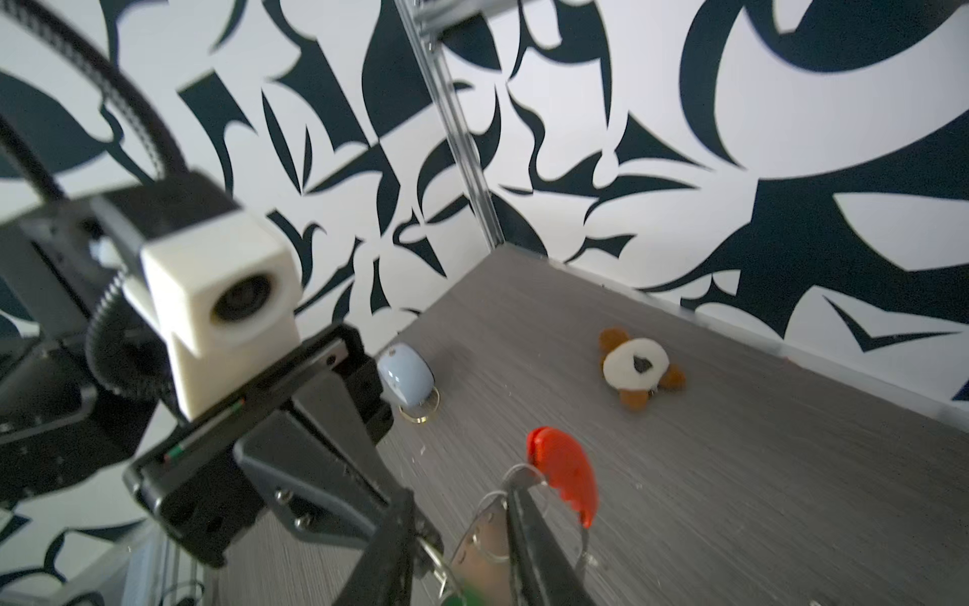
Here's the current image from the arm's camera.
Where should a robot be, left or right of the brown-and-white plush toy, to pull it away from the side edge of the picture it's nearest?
Left
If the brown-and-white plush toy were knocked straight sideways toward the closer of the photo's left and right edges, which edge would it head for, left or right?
Right
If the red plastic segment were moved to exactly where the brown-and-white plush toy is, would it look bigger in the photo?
No
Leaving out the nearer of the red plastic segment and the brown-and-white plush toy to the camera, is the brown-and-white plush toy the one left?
Yes
